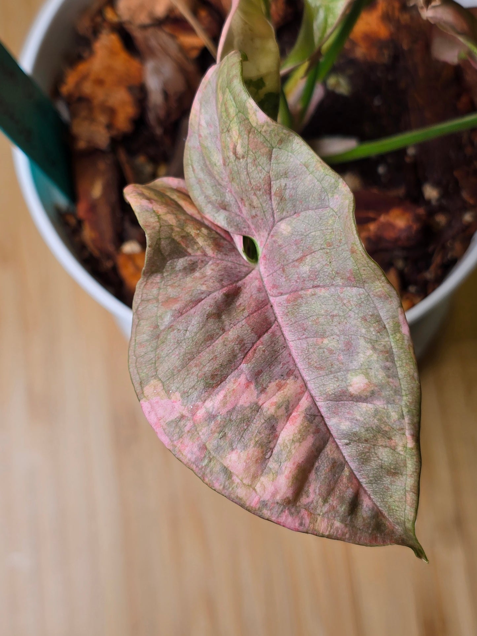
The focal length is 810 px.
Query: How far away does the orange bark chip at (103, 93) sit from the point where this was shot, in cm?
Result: 22.5 centimeters
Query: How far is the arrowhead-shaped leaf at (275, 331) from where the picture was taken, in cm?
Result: 15.3 centimeters
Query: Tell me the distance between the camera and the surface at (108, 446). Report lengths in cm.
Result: 25.4 centimeters
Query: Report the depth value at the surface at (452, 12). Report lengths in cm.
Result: 15.6 centimeters
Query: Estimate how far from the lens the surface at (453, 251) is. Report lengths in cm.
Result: 21.5 centimeters
